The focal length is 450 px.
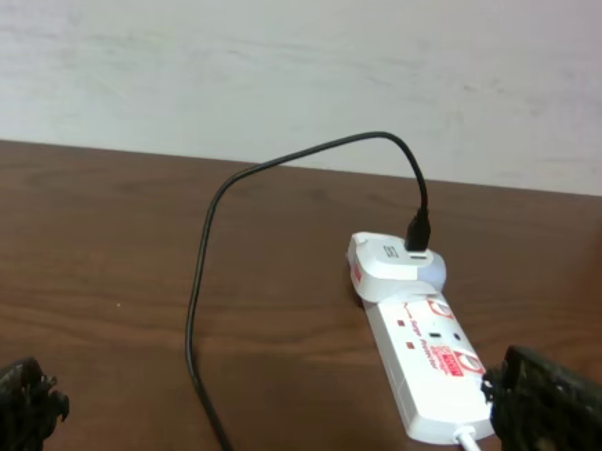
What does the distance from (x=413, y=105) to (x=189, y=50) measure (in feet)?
0.960

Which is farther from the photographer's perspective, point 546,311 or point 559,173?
point 559,173

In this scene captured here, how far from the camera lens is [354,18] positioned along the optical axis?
21.15 inches

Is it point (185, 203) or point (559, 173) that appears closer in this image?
point (185, 203)

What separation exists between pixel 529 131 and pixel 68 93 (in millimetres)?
609

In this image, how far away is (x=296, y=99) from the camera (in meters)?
0.579

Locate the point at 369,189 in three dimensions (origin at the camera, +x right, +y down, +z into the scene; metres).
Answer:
(0.084, -0.045, 0.571)

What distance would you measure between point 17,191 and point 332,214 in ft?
1.120

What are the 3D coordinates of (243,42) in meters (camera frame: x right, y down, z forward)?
(-0.070, -0.221, 0.536)

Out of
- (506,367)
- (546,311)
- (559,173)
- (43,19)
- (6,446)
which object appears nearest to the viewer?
(6,446)

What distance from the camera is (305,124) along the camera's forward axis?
0.596m

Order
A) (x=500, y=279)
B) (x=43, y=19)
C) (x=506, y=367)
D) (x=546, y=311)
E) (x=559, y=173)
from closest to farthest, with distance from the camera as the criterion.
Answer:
(x=506, y=367) → (x=546, y=311) → (x=500, y=279) → (x=43, y=19) → (x=559, y=173)

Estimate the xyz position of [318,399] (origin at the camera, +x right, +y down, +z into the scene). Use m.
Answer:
(0.011, 0.111, 0.286)

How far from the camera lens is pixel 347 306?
0.369 m

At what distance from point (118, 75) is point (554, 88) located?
21.87 inches

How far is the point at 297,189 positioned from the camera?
545mm

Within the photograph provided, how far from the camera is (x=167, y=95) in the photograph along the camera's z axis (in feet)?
1.828

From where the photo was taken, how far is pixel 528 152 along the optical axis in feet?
2.133

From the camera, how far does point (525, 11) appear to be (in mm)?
553

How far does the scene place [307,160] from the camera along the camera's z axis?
2.040ft

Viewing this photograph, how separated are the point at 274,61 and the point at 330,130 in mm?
117

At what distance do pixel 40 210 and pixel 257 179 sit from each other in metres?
0.246

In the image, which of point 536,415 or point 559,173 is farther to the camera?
point 559,173
